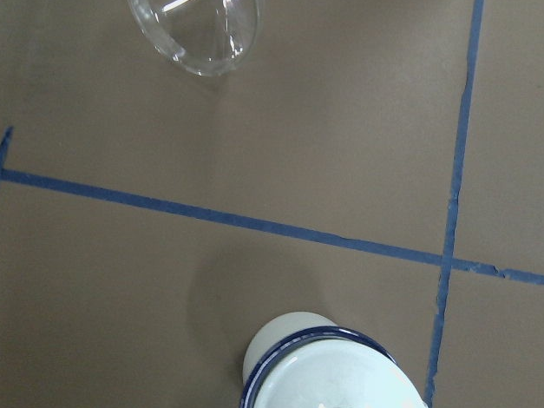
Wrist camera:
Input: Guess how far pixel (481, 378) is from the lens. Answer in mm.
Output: 362
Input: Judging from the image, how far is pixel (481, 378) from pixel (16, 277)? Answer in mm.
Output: 411
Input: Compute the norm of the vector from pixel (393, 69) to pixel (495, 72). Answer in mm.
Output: 103
